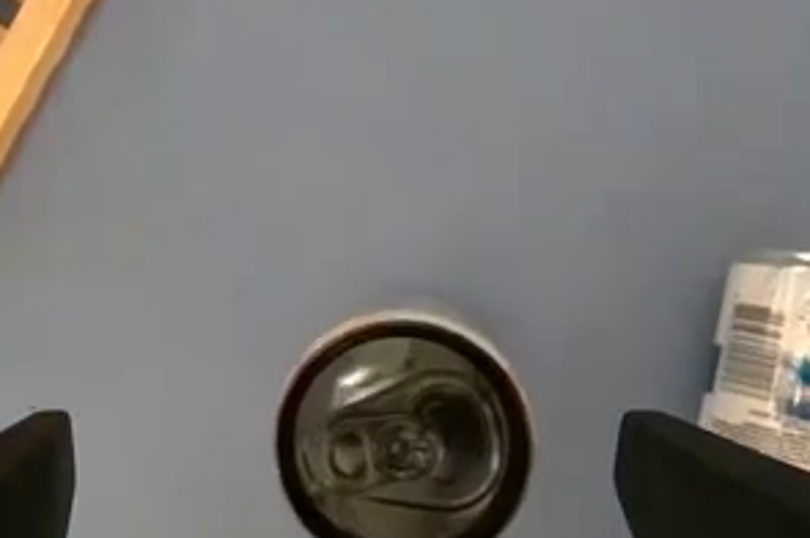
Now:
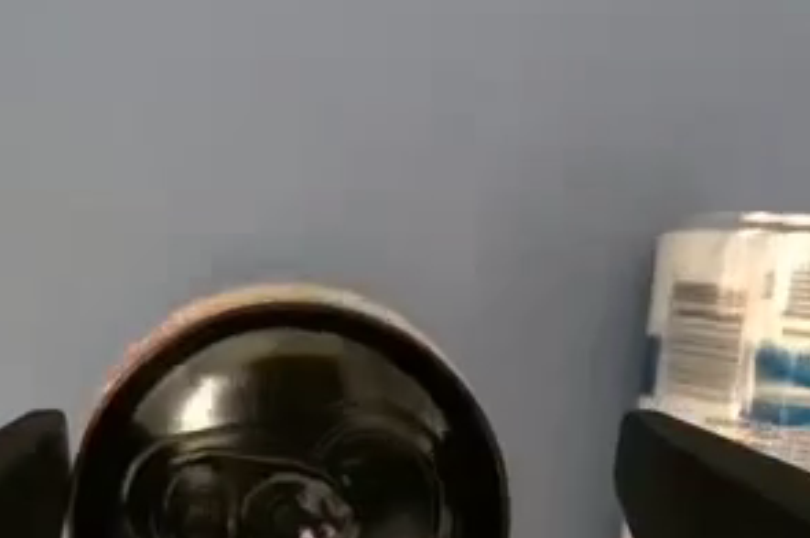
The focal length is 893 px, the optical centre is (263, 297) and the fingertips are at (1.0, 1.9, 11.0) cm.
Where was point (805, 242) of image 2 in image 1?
out of view
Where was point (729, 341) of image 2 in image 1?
[770, 352]
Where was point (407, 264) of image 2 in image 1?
[529, 280]
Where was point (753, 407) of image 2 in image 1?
[789, 405]
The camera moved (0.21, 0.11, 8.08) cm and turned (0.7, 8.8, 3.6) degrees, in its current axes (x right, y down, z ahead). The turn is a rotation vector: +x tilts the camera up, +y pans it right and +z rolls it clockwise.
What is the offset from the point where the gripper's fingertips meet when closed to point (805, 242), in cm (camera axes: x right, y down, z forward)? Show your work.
Match in image 1: out of view, so can't triangulate
Depth: about 20.9 cm
Right of the camera: about 12.9 cm
Down from the camera: about -1.3 cm
From the fingertips = (right, down, depth) - fingertips = (12.9, -1.3, 20.9) - (1.0, 1.9, 11.0) = (11.9, -3.2, 9.9) cm
Between the fingers? no
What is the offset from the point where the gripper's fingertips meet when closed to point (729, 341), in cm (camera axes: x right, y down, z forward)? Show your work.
Match in image 1: (770, 352)
Lens distortion: small
Corrected for the turn = (770, 352) rotated by (-0.7, -8.8, -3.6) degrees = (605, 333)
Shift in x = 605 - 729 = -124 px
Pixels from centre = 605 - 263 = 342 px
Depth = (focal length * move right - pixels from centre * move ahead) / shift = (893 * 0.21 - 342 * 8.08) / (-124) = (187.53 - 2763.36) / (-124) = -2575.83 / (-124) = 20.8 cm
Right of the camera = (x - centre x) * depth / focal length = (729 - 263) * 20.8 / 893 = 10.9 cm
Down from the camera = (y - centre y) * depth / focal length = (341 - 297) * 20.8 / 893 = 1.0 cm
From the fingertips = (right, down, depth) - fingertips = (10.9, 1.0, 20.8) - (1.0, 1.9, 11.0) = (9.9, -0.9, 9.8) cm
Between the fingers? no
